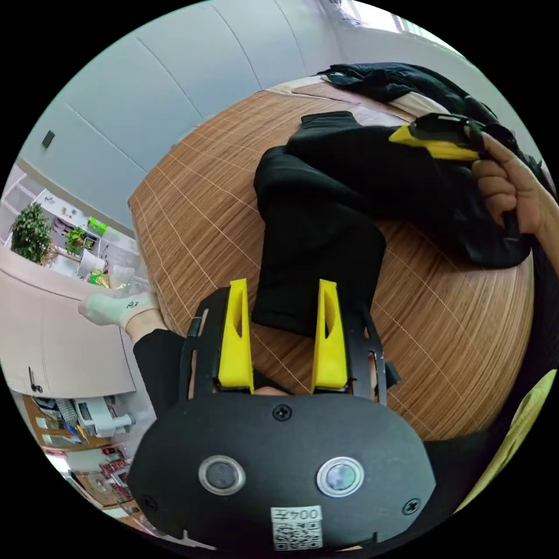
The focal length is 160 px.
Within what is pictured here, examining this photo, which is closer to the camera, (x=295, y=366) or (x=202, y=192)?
(x=295, y=366)

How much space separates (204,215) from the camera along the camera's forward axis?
1.150 feet

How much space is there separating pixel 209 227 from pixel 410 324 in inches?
16.69

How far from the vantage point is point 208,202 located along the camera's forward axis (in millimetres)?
360

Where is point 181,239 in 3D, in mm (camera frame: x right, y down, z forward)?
(-247, -109, 350)

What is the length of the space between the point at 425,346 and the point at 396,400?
0.095m

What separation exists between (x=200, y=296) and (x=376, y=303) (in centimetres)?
30.9

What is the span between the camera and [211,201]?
35.8cm

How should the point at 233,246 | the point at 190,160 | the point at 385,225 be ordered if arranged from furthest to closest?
the point at 190,160 > the point at 233,246 > the point at 385,225

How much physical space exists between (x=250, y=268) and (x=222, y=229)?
4.69 inches

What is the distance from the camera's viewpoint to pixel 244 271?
0.286m

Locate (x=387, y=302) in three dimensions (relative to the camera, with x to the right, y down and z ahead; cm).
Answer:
(15.6, 2.7, 21.7)

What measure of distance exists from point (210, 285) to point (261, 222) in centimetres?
15.4

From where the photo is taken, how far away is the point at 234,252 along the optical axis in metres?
0.302

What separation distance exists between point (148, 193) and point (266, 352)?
28.72 inches

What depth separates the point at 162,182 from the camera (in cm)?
46.0

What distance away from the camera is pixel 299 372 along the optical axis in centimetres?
22.3

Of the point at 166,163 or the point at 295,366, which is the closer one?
the point at 295,366

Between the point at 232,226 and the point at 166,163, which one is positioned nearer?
the point at 232,226

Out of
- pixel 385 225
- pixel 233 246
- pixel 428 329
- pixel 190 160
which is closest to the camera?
pixel 428 329

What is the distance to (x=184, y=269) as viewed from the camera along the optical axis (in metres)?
0.324

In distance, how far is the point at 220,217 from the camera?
0.335m

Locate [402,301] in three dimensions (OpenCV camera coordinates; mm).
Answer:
(181, 26, 211)
